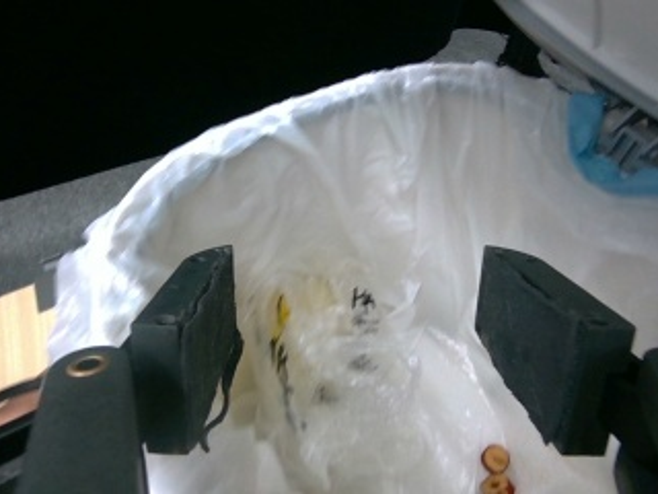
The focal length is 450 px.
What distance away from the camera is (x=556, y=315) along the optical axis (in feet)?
0.246

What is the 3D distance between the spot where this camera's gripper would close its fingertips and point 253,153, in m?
0.097

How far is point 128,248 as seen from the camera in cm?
15.1

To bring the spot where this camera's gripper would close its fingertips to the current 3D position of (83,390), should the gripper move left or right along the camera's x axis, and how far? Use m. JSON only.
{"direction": "left", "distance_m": 0.039}

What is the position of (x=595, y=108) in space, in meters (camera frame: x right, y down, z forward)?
(0.105, -0.055, 0.177)

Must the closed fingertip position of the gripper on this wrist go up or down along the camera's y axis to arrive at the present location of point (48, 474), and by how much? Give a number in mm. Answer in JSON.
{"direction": "down", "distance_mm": 18}

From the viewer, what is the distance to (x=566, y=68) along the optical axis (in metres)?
0.184

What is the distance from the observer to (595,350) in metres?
0.069

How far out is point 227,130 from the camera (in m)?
0.181

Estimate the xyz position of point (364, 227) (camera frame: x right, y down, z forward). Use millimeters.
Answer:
(21, -12, 265)

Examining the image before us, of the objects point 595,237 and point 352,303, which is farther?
point 352,303

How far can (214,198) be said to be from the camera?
0.192 meters

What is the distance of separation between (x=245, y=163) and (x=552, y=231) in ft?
0.438

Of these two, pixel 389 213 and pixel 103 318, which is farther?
pixel 389 213

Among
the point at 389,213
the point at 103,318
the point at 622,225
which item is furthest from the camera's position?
the point at 389,213

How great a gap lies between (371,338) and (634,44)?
0.581 feet

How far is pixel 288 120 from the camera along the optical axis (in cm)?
18.9

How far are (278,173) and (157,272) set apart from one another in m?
0.074

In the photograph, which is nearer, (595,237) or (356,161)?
(595,237)

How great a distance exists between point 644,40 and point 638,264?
0.250 feet

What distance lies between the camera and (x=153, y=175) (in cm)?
16.6

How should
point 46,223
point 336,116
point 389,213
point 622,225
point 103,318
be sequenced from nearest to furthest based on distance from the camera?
point 103,318 < point 622,225 < point 336,116 < point 389,213 < point 46,223

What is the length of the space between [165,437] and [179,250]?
0.395ft

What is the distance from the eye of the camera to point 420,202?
25.5cm

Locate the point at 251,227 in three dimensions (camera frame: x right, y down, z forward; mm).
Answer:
(-39, -10, 223)

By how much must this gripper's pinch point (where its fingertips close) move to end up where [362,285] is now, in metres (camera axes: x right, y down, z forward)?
(0.015, 0.017, 0.166)

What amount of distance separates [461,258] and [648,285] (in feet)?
0.373
